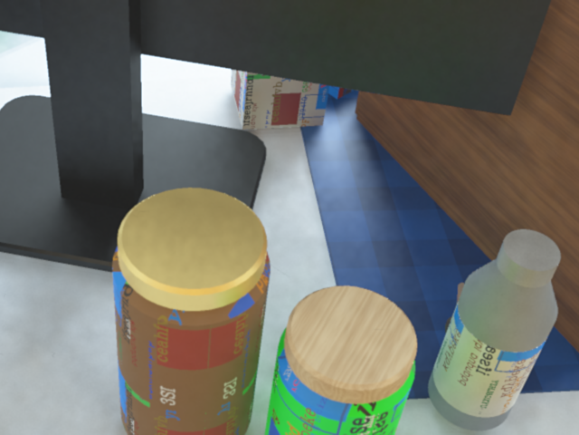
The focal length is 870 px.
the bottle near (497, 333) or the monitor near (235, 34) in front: The bottle
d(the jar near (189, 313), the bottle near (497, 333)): 17.2 cm
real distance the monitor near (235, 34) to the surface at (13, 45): 114.7 cm
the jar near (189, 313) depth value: 40.2 cm
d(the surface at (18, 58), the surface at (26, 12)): 160.6 cm
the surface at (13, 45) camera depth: 156.9 cm
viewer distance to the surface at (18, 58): 206.5 cm
